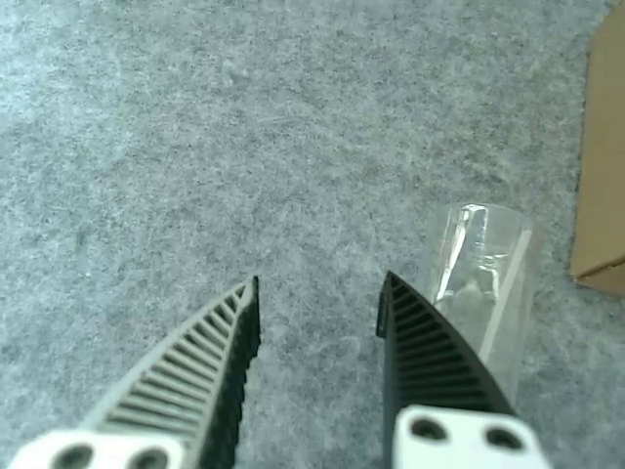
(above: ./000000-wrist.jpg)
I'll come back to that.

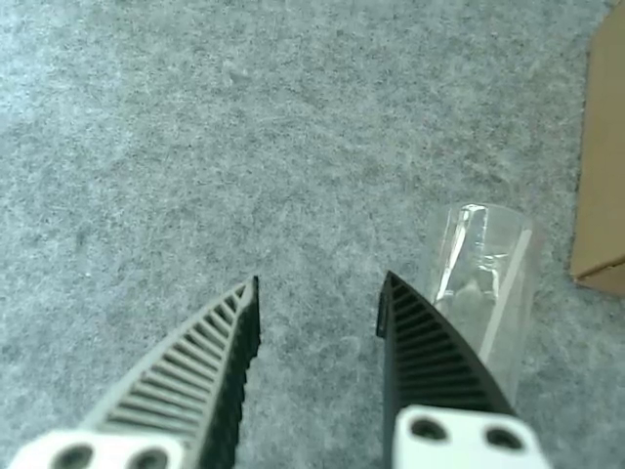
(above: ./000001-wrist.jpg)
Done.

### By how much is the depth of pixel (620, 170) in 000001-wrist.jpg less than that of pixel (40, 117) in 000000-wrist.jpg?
0.032 m

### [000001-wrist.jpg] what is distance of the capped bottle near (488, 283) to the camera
~0.182 m

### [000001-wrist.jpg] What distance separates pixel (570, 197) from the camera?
~0.198 m

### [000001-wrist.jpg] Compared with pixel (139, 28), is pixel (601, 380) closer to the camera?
yes

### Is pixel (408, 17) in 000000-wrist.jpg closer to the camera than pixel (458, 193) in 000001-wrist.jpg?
no

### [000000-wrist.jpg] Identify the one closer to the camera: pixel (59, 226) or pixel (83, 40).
pixel (59, 226)

